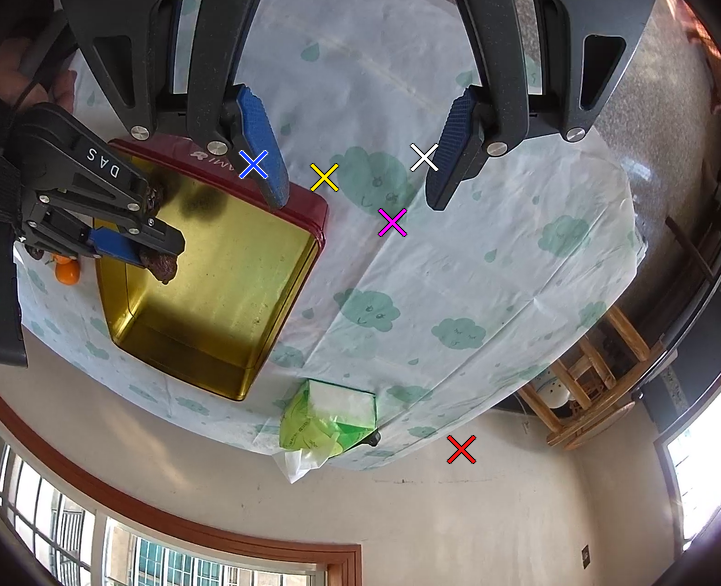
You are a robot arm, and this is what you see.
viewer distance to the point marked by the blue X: 8.1 cm
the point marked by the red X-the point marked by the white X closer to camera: the point marked by the white X
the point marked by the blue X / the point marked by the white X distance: 13.3 cm
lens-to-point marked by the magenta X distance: 20.6 cm
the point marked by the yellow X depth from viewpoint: 18.3 cm
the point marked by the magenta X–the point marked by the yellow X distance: 6.0 cm
